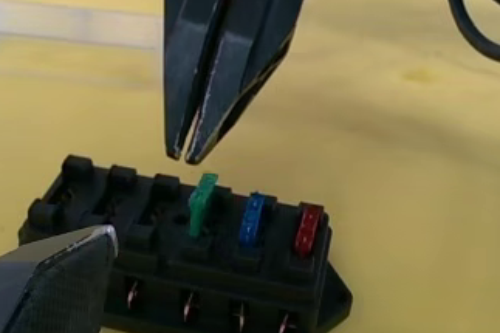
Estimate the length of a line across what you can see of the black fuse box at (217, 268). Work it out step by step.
Physical span: about 10.6 cm
Edges: (21, 227), (351, 297)
Apparent span = sqrt((351 - 21)^2 + (297 - 227)^2) = 337 px
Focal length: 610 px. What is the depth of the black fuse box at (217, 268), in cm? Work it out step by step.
Depth = focal length * physical span / apparent span = 610 * 10.6 / 337 = 19.2 cm
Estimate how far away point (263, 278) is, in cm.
17.5
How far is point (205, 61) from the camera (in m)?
0.147
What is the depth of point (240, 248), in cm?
17.9
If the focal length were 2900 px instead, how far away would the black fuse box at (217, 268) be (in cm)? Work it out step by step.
Depth = focal length * physical span / apparent span = 2900 * 10.6 / 337 = 91.2 cm
